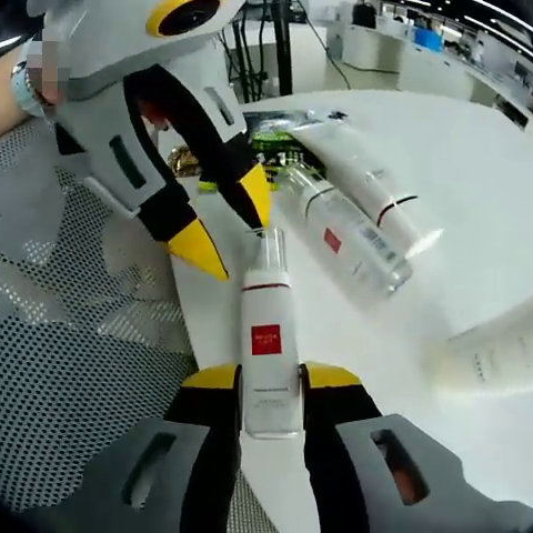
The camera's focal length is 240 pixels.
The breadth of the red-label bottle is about 2.7 centimeters.
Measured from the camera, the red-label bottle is 11.1 centimeters away.
